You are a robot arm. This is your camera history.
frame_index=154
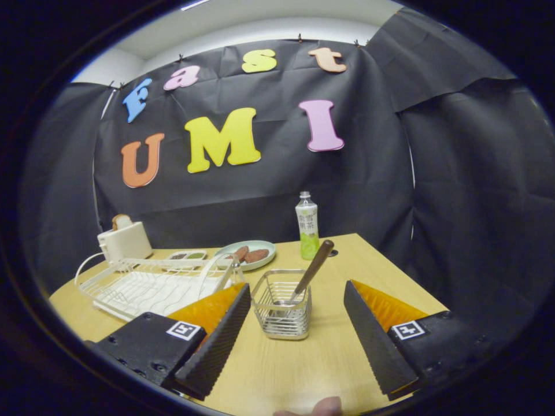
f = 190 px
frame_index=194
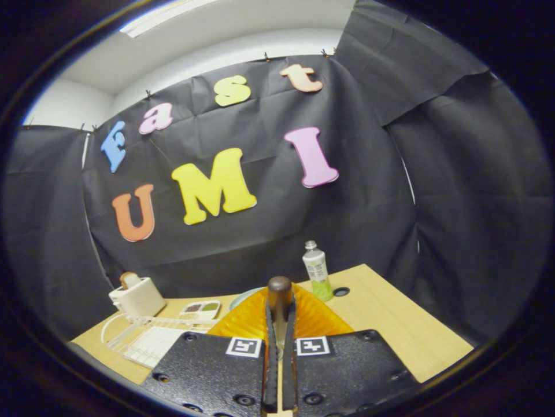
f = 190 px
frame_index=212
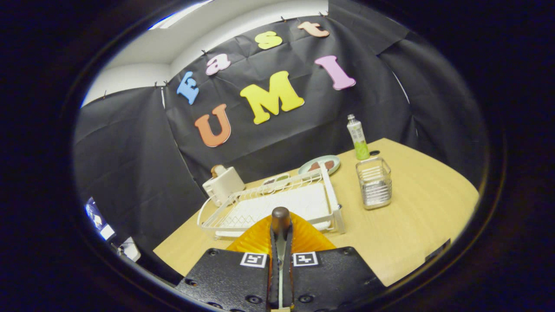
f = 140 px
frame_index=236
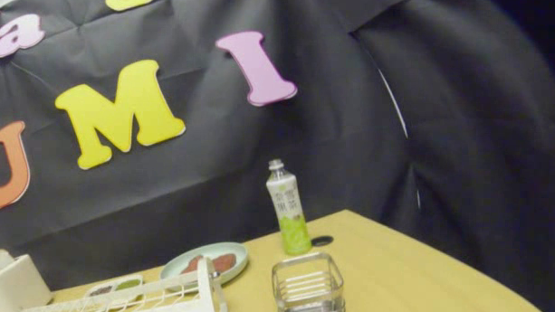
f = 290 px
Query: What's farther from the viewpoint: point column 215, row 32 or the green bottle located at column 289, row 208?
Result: Point column 215, row 32 is more distant.
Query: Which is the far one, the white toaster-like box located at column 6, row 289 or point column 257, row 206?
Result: Point column 257, row 206, it's more distant.
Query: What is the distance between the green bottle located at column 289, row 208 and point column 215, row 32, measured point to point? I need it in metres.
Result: Straight line: 0.711 m.
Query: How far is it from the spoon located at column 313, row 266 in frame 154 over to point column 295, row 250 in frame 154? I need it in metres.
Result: Around 0.427 m, point to point.
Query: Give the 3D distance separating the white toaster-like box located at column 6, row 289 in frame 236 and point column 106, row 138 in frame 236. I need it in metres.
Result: Estimated: 0.559 m.
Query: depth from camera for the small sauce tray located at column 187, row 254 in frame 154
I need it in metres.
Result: Depth: 0.640 m.
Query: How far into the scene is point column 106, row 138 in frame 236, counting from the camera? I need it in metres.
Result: Somewhere near 0.750 m.
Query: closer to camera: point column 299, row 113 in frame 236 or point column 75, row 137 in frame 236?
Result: Looks like point column 75, row 137 in frame 236.
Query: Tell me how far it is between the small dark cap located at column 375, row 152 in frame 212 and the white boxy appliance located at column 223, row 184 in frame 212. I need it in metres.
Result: About 0.737 m.
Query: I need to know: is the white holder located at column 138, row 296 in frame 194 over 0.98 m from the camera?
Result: no
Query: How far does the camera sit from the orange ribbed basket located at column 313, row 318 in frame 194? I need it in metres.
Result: 0.089 m, roughly.
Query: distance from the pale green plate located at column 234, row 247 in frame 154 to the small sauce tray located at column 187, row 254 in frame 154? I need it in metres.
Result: The distance is about 0.197 m.
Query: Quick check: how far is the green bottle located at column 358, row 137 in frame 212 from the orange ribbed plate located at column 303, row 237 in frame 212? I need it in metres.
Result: That's roughly 0.522 m.
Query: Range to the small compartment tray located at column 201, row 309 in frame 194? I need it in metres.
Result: Close to 0.536 m.
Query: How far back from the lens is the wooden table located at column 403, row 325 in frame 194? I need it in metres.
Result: Looks like 0.244 m.
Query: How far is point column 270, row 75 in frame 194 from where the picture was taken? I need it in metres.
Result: Roughly 0.785 m from the viewpoint.
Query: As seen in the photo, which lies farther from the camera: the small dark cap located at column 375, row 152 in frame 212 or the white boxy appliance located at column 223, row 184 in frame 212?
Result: the white boxy appliance
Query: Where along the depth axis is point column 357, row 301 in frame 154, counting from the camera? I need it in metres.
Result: 0.105 m from the camera.
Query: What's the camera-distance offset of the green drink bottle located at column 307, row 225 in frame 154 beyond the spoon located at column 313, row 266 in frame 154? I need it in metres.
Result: by 0.296 m
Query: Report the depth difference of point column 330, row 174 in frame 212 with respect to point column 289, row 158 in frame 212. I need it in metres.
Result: I'd say -0.342 m.
